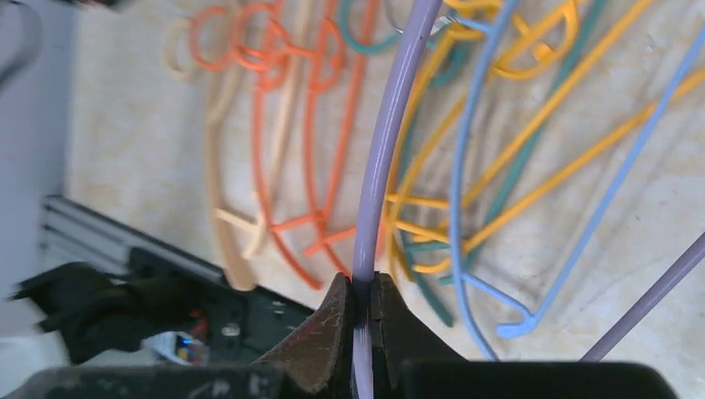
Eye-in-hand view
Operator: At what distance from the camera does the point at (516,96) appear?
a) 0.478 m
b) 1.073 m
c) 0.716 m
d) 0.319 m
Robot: d
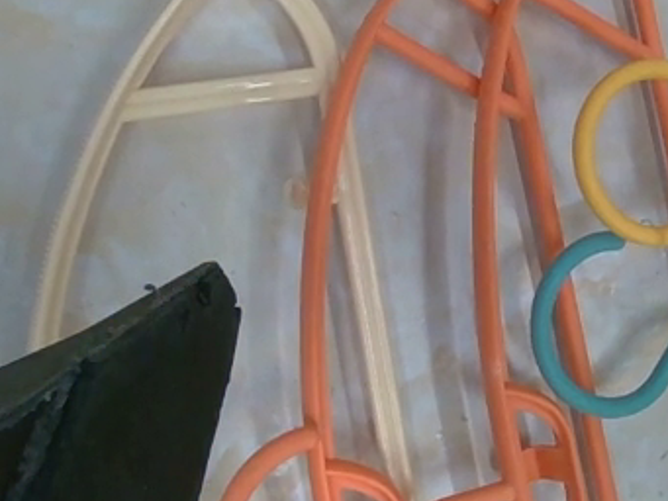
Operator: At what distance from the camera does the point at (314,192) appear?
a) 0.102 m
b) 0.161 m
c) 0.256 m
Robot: c
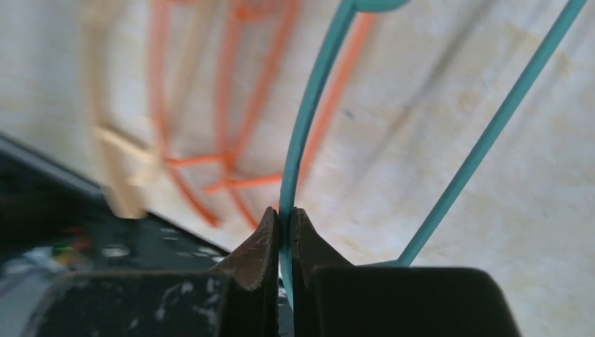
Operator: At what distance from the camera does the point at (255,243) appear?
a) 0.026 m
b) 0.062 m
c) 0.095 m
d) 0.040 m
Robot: c
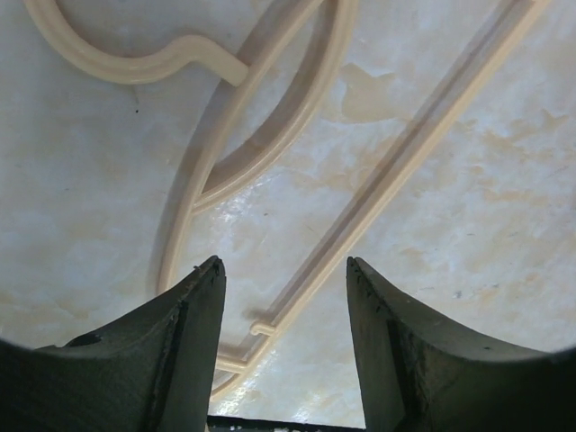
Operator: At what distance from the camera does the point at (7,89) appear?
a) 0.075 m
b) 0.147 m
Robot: b
